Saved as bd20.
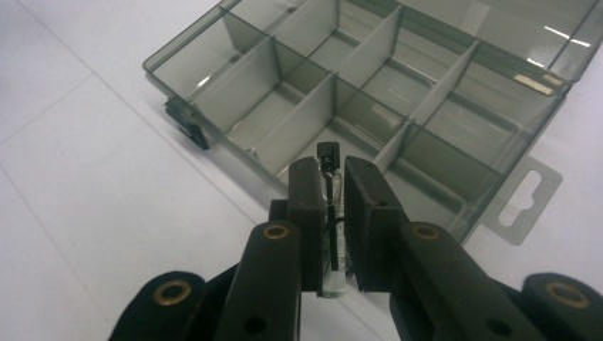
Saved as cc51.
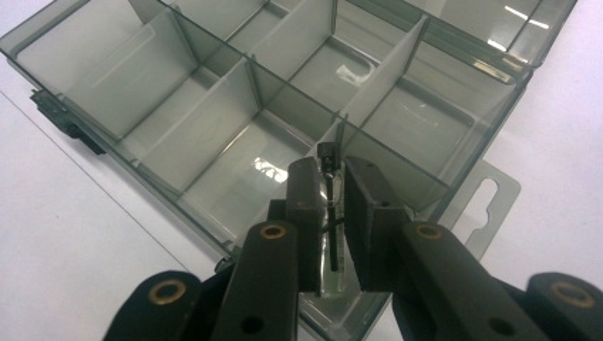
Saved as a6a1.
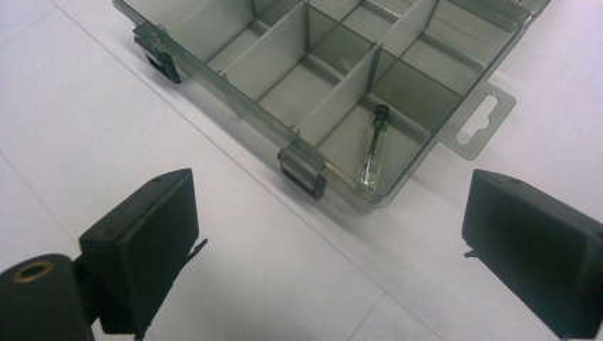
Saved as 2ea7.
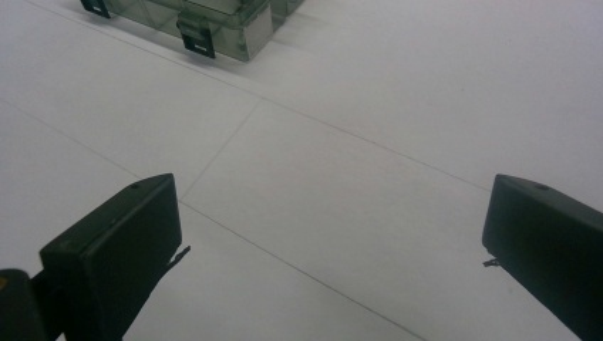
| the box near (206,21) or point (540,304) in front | point (540,304) |
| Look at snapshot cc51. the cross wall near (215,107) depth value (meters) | 0.132 |
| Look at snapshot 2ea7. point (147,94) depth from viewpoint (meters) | 0.231 |
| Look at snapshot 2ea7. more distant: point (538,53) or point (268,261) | point (538,53) |
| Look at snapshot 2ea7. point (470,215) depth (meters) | 0.178 |
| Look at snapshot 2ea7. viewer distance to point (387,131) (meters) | 0.207 |
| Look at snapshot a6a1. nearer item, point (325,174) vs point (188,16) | point (325,174) |
